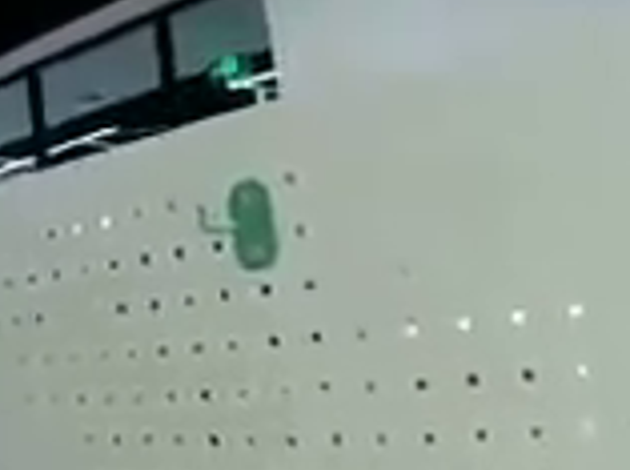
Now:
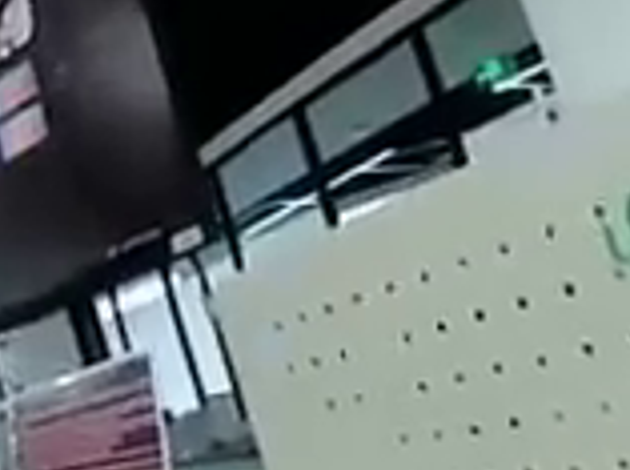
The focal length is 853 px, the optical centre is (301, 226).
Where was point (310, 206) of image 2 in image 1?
[27, 167]
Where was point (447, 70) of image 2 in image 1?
[183, 60]
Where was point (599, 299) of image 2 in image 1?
[200, 262]
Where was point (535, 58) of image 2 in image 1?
[268, 63]
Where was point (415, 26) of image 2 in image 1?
[160, 12]
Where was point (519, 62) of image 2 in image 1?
[253, 64]
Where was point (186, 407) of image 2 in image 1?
out of view
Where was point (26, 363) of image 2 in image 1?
out of view
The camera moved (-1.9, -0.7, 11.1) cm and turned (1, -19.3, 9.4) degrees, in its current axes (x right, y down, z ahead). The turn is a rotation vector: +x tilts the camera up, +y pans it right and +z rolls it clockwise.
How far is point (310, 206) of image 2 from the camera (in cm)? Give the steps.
Match in image 1: (27, 167)
Lens distortion: too large to triangulate
Depth ≈ 500.6 cm
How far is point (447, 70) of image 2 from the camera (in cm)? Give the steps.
Match in image 1: (183, 60)
Lens distortion: small
Corrected for the turn = (183, 60) rotated by (-1, 19.3, -9.4) degrees = (447, 72)
Parallax in y = 72 - 70 = 2 px, too small to triangulate
Depth ≈ 415.3 cm
